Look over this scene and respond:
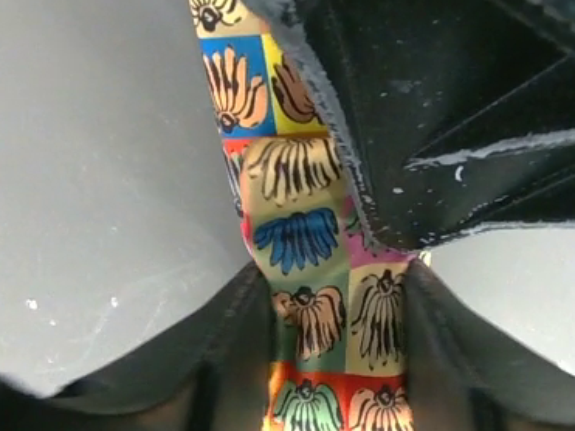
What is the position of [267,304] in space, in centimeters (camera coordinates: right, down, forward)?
(-0.4, 1.8, 12.8)

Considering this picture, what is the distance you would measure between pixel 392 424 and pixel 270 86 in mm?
76

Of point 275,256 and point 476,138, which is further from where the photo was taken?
point 275,256

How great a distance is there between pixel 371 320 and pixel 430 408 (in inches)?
1.27

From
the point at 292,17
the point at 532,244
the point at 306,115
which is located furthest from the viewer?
the point at 532,244

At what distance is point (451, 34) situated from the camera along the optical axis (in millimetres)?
66

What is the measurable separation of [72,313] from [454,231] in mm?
105

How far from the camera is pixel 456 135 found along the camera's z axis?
84 mm

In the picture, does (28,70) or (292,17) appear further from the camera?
(28,70)

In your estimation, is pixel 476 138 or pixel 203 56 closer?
pixel 476 138

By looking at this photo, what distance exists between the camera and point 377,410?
0.131 metres

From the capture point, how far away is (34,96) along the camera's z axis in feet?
0.455

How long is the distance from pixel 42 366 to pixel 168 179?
6.9cm

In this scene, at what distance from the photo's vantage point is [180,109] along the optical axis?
0.137 meters

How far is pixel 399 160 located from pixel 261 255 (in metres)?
0.048

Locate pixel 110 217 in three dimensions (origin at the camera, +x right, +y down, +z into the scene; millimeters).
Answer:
(-43, 0, 150)

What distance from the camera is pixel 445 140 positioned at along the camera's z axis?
86 mm

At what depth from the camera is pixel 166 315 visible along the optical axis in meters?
0.162

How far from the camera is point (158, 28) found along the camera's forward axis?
0.129 metres

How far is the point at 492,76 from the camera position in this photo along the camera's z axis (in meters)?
0.072

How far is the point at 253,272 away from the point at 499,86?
7.2 cm

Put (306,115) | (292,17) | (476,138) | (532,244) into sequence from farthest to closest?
(532,244), (306,115), (476,138), (292,17)

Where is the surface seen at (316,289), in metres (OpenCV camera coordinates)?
(0.006, 0.016, 0.131)
